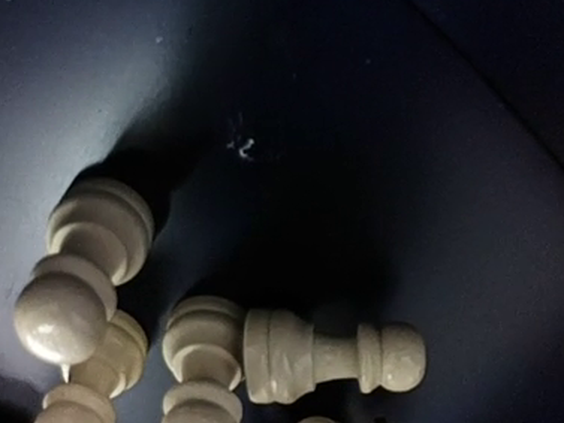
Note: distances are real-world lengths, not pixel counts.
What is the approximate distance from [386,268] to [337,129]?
0.083ft

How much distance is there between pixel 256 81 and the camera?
68 mm

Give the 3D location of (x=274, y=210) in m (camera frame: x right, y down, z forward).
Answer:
(-0.001, 0.000, 0.077)

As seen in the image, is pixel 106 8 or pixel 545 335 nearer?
pixel 106 8

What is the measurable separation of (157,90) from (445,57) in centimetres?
4.0

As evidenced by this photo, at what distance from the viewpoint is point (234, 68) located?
6.7 centimetres

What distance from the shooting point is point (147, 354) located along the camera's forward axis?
0.090 m

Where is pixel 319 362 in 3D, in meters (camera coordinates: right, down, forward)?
(0.005, 0.023, 0.075)

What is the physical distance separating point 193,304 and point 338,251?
0.025 m

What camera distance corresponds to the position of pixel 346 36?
65 millimetres

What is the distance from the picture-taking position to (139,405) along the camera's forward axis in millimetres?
97

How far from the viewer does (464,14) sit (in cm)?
6.5

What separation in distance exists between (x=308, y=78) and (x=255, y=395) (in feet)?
0.155

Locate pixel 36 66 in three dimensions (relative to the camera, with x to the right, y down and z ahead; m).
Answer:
(-0.035, -0.020, 0.065)

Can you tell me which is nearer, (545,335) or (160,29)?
(160,29)

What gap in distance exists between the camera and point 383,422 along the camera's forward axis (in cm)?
9.2

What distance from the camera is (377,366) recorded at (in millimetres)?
74

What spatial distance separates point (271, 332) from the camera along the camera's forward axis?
0.246 ft

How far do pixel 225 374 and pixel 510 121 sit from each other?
0.058m

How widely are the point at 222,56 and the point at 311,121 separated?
0.015 meters

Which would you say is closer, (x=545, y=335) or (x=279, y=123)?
(x=279, y=123)
